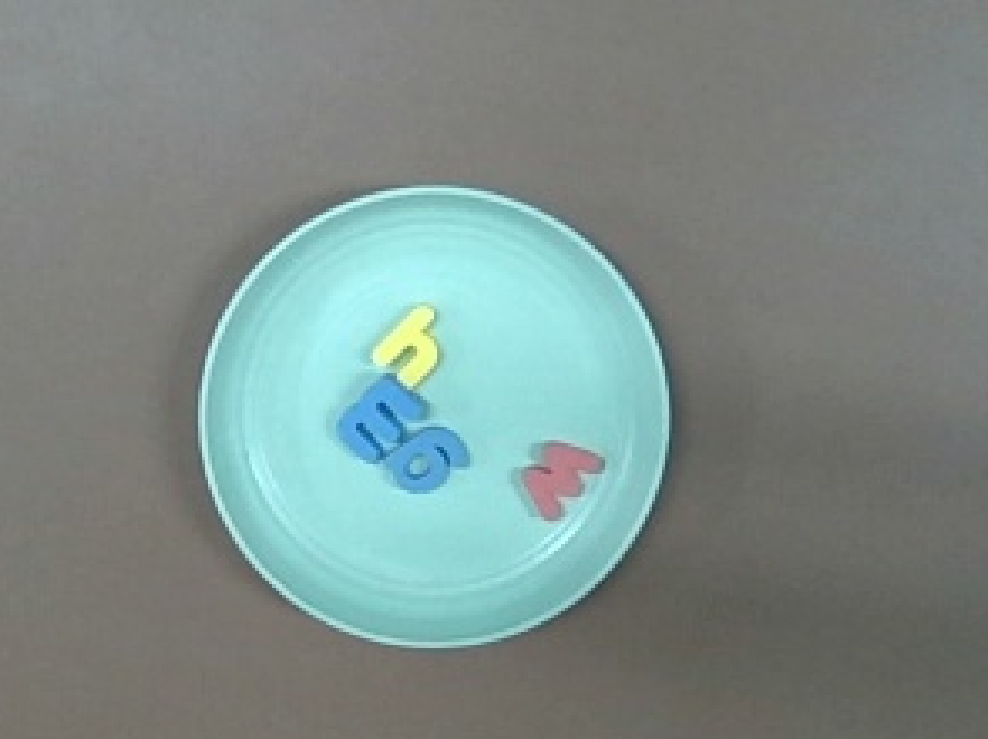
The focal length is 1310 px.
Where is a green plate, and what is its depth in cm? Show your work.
Position in the image: (549, 340)
Edges: (199, 418), (667, 418)
Apparent size = 667 - 199 = 468 px
Real size ≈ 19.9 cm
Distance from the camera = focal length * real size / apparent size = 1310 * 19.9 / 468 = 55.7 cm
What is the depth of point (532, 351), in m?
0.573
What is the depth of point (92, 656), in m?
0.595
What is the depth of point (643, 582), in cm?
58.9
